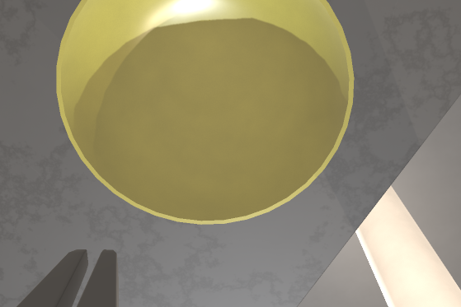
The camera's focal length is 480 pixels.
Operator: Determine the displacement, expressed in the gripper frame, that brings the fingertips to point x=402, y=5. Answer in a sentence.
Robot: Point x=402, y=5 is 15.4 cm right, 1.8 cm up and 28.4 cm forward.
Operator: Say the depth of the bowl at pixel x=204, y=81. Answer in a sentence.
Robot: That's 37.1 cm.
Operator: From the wrist camera view, how far is point x=268, y=129 from the fingertips? Tell me briefly.
Robot: About 28.4 cm from point x=268, y=129.
Operator: Left/right offset of the bowl with respect to the end effector? Tell me briefly.
Robot: About 0.9 cm right.
